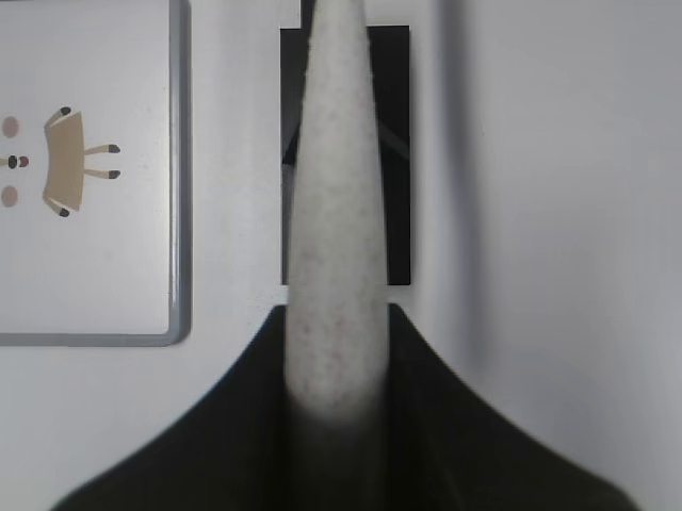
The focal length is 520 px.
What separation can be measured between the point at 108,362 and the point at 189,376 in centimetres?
5.2

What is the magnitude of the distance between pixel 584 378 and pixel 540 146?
140mm

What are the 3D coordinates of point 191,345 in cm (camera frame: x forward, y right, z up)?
(32.5, -9.4, -6.8)

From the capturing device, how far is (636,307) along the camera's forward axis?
31.0 centimetres

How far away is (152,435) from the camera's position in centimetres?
32.7

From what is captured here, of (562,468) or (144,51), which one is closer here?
(562,468)

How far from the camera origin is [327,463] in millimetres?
76

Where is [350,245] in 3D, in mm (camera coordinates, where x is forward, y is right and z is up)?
(76, 1, -1)

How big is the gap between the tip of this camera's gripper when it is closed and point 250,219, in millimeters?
213

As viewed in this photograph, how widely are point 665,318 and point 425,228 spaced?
5.87 inches

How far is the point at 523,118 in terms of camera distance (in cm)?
31.4

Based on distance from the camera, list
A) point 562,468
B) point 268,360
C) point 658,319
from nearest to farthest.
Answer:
point 562,468 < point 268,360 < point 658,319

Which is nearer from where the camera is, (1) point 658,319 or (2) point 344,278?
(2) point 344,278

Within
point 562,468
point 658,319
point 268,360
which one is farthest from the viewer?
point 658,319

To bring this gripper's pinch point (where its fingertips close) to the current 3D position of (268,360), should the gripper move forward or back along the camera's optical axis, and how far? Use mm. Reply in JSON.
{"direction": "back", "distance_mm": 30}

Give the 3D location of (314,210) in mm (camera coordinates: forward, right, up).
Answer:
(78, -4, 4)

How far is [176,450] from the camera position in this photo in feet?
0.219

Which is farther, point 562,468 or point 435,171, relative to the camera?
point 435,171

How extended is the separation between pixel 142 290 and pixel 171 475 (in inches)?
11.09

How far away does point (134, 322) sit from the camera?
12.72 inches

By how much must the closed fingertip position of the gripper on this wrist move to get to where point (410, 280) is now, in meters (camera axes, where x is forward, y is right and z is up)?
(0.197, 0.042, -0.002)

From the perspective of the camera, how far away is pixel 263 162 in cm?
32.3

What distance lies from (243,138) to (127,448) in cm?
20.6

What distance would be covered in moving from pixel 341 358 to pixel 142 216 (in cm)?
27.8

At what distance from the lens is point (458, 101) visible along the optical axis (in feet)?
1.037

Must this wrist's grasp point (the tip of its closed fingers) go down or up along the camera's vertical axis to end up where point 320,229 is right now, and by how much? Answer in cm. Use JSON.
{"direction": "up", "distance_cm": 2.6}

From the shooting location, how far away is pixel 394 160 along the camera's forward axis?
0.311 m
